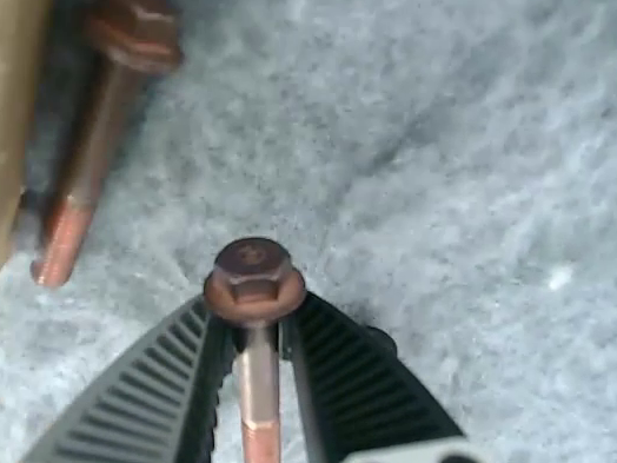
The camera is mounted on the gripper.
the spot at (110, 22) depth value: 10.3 cm
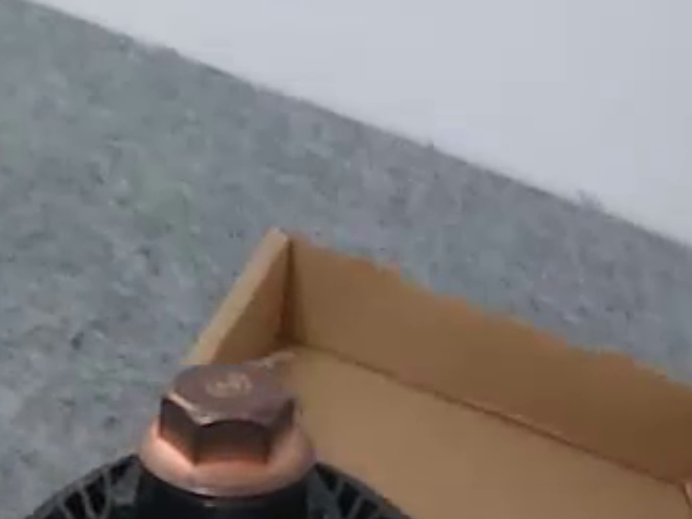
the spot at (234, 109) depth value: 42.0 cm
